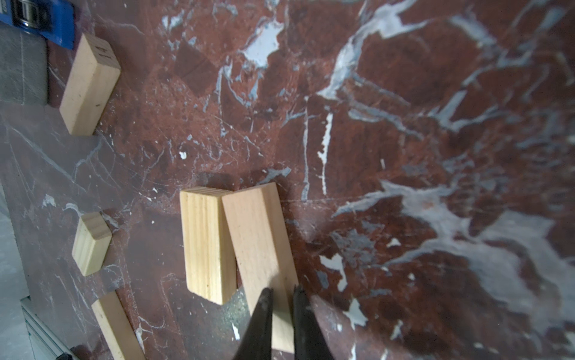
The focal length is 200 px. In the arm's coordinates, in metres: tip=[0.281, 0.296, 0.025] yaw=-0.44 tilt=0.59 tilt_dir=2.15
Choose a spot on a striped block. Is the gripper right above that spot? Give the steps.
Striped block: pixel (207, 246)
Going straight down, the gripper lands at: (277, 297)
Offset right in the image ≈ -0.044 m
Offset up in the image ≈ 0.014 m
Image right, in the arm's axes = (cos(yaw), sin(yaw)) = (cos(-0.44), sin(-0.44)) = (0.905, -0.426)
Image up, in the arm's axes = (-sin(yaw), cos(yaw)) = (0.426, 0.905)
Move = offset right * image right + offset up * image up = -0.044 * (0.905, -0.426) + 0.014 * (0.426, 0.905) = (-0.034, 0.031) m
Target = tip + move = (0.281, 0.296) + (-0.034, 0.031) = (0.247, 0.327) m
Distance to move = sqrt((-0.034)^2 + 0.031^2) = 0.046 m
Lined up (within 0.02 m)? 0.046 >= 0.02, so no
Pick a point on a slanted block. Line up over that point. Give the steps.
Slanted block: pixel (258, 237)
Going straight down, the gripper lands at: (277, 297)
Offset right in the image ≈ -0.010 m
Offset up in the image ≈ 0.025 m
Image right, in the arm's axes = (cos(yaw), sin(yaw)) = (cos(-0.44), sin(-0.44)) = (0.905, -0.426)
Image up, in the arm's axes = (-sin(yaw), cos(yaw)) = (0.426, 0.905)
Move = offset right * image right + offset up * image up = -0.010 * (0.905, -0.426) + 0.025 * (0.426, 0.905) = (0.002, 0.027) m
Target = tip + move = (0.281, 0.296) + (0.002, 0.027) = (0.283, 0.323) m
Distance to move = sqrt(0.002^2 + 0.027^2) = 0.027 m
Already lined up (within 0.02 m)? 0.027 >= 0.02, so no
